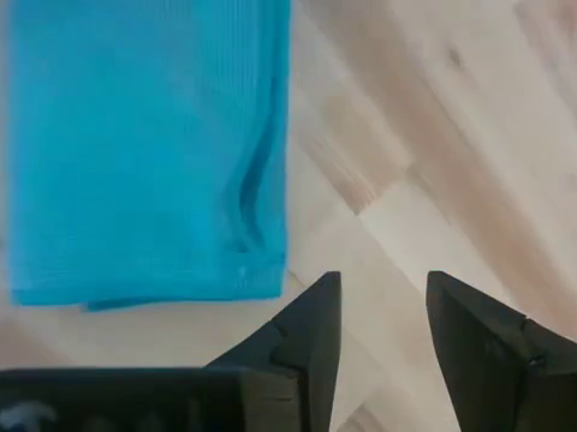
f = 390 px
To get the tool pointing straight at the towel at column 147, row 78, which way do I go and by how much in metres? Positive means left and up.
(+0.093, +0.053)
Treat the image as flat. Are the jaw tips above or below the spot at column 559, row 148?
Below.
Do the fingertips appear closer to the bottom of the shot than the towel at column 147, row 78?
Yes.
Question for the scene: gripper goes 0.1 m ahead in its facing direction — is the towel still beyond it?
No.
